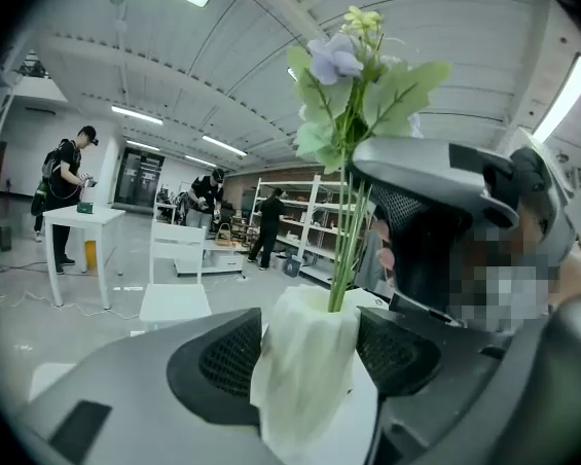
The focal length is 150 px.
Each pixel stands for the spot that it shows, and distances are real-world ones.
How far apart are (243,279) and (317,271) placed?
1.454 m

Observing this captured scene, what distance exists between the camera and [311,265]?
3.296 meters

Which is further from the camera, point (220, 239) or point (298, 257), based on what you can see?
point (298, 257)

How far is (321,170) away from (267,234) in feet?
6.411

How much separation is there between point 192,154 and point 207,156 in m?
0.535

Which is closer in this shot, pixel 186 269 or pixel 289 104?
pixel 186 269

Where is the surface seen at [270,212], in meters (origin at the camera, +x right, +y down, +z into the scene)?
(-0.366, -0.372, 2.876)

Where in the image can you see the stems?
(347, 245)

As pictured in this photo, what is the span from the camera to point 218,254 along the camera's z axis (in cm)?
224.4

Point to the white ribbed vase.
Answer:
(303,368)

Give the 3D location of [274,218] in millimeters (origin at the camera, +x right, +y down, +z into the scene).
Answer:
(-310, -260, 2907)

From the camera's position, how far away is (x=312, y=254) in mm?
3450

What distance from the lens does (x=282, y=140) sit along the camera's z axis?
3249mm

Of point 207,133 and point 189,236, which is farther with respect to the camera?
point 207,133

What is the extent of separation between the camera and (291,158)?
13.598 ft

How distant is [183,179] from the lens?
5222mm

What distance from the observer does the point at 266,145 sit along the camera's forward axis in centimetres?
372.3

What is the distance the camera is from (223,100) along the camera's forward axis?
2153 millimetres

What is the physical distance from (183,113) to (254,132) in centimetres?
176.2
